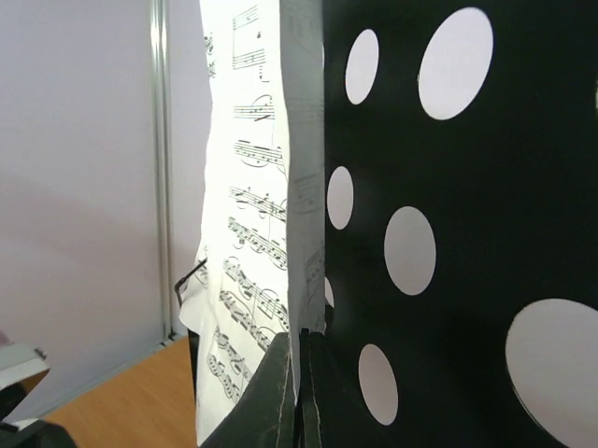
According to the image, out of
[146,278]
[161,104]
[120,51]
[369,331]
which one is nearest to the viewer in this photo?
[369,331]

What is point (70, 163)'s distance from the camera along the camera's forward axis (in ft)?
2.383

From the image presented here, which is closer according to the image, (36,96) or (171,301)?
(36,96)

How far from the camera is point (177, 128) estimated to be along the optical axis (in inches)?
33.84

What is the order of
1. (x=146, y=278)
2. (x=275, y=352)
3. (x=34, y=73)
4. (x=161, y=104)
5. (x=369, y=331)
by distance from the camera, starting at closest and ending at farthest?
(x=275, y=352)
(x=369, y=331)
(x=34, y=73)
(x=161, y=104)
(x=146, y=278)

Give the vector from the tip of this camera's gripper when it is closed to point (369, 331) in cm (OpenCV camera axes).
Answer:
(2.2, 0.1, 1.9)

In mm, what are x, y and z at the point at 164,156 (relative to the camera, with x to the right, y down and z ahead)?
(-318, -157, 885)

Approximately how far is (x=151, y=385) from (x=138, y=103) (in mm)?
641

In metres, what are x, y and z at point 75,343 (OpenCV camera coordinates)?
(-0.504, 0.280, 0.829)

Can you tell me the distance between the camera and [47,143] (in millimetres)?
683

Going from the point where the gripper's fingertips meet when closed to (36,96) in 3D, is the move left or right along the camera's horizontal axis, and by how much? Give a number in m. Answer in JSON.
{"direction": "left", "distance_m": 0.465}

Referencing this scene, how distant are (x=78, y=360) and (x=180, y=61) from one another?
72.4 centimetres

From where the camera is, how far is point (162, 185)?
902 mm

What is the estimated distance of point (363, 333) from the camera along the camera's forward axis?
11.7cm

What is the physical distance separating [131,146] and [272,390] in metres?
0.867

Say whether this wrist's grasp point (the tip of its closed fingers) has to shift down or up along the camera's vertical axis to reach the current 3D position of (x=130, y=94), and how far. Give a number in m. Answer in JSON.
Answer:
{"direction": "up", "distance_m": 0.309}

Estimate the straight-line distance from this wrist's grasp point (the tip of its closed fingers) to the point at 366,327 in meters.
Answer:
0.030

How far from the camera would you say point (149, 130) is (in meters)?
0.850

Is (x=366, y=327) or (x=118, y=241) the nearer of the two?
(x=366, y=327)

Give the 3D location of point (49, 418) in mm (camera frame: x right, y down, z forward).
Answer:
(-498, 398, 732)

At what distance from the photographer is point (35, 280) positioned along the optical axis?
0.726 m

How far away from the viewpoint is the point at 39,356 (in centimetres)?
19.8

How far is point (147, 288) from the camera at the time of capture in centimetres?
95.8

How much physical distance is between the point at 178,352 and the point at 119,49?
72.5 centimetres

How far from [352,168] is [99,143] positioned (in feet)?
2.586

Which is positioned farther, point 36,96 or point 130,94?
point 130,94

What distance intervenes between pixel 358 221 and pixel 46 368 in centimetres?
19.9
